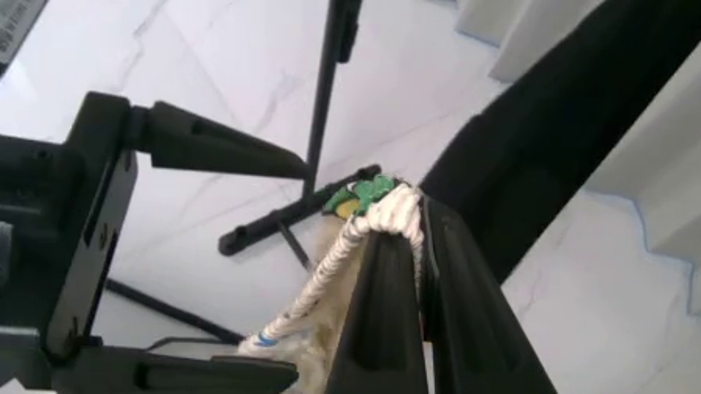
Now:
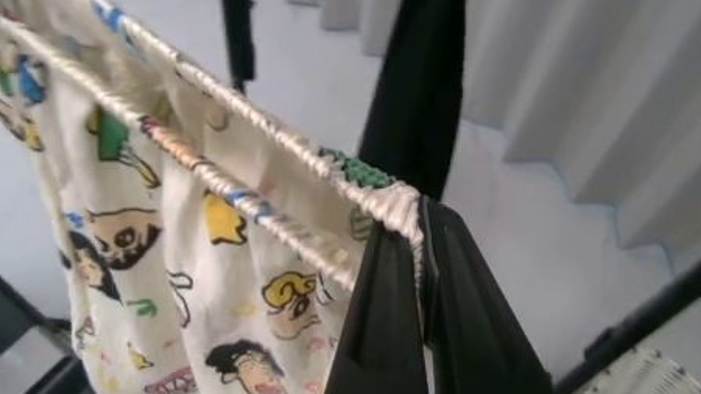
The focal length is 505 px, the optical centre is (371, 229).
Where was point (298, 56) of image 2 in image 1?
[384, 23]
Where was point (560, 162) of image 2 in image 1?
[644, 201]
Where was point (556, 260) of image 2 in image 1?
[618, 313]
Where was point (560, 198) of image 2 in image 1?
[635, 243]
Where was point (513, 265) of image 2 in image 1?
[570, 308]
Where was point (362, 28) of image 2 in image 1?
[460, 5]
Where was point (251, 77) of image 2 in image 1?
[345, 60]
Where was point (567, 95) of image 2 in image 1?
[678, 137]
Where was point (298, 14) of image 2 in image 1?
out of view
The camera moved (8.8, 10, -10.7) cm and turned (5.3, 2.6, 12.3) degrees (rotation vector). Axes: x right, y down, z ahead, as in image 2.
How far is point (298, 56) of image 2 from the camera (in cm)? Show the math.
Same point in image 1: (384, 23)
Lens distortion: small
With the camera's turn undone = (384, 23) rotated by (-5.3, -2.6, -12.3) degrees = (323, 79)
Disparity in x = 323 - 298 = 25 px
Pixels from centre = 323 - 371 = -48 px
Depth = (focal length * move right - pixels from centre * move ahead) / disparity = (505 * 8.8 - (-48) * (-10.7)) / 25 = (4444 - 513.6) / 25 = 3930.4 / 25 = 157.2 cm
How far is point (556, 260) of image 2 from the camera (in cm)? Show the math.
Same point in image 1: (618, 313)
Lens distortion: small
With the camera's turn undone = (618, 313) rotated by (-5.3, -2.6, -12.3) degrees = (611, 307)
Disparity in x = 611 - 556 = 55 px
Pixels from centre = 611 - 371 = 240 px
Depth = (focal length * move right - pixels from centre * move ahead) / disparity = (505 * 8.8 - 240 * (-10.7)) / 55 = (4444 - (-2568)) / 55 = 7012 / 55 = 127.5 cm
